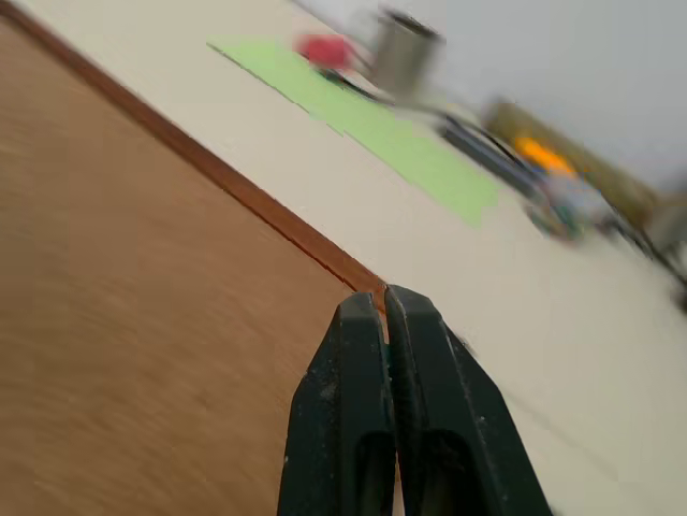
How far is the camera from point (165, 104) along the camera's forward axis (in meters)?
0.29

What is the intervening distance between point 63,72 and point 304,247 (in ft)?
0.63

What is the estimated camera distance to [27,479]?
0.378 feet

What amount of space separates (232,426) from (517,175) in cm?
40.8

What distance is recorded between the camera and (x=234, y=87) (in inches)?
14.31

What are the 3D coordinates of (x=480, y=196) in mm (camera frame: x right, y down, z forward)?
(137, -61, 408)

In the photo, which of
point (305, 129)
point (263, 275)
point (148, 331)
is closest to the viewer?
point (148, 331)

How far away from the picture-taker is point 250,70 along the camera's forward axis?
402 millimetres

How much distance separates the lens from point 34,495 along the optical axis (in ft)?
0.37

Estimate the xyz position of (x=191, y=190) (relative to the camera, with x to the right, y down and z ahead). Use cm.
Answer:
(-7.9, -3.7, 22.8)

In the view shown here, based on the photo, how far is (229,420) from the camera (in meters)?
0.15

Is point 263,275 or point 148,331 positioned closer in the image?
point 148,331

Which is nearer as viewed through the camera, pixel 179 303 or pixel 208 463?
pixel 208 463

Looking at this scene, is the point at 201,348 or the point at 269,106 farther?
the point at 269,106

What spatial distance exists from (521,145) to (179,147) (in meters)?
0.46

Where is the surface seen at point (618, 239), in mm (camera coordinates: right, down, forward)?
(327, -24, 488)

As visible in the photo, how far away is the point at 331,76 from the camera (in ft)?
1.57

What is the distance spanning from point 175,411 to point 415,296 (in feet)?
0.33

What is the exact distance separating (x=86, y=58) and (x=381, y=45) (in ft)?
1.09

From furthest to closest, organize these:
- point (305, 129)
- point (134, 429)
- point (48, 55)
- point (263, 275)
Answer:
point (305, 129), point (48, 55), point (263, 275), point (134, 429)

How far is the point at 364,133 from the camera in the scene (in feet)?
1.31

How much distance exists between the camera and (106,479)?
0.401 feet

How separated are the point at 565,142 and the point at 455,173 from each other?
25.0cm
